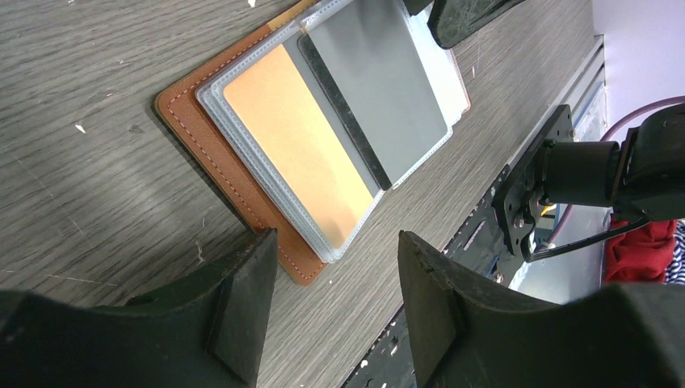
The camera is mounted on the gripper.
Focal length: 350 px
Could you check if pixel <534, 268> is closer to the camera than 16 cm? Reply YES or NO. NO.
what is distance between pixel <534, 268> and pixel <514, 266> 6.3 cm.
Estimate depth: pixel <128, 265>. 11.7 cm.
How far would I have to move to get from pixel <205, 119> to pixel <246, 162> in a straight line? 2.1 cm.
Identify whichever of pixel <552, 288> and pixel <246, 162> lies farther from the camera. Pixel <552, 288>.
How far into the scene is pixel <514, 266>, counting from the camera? 33.9 cm.
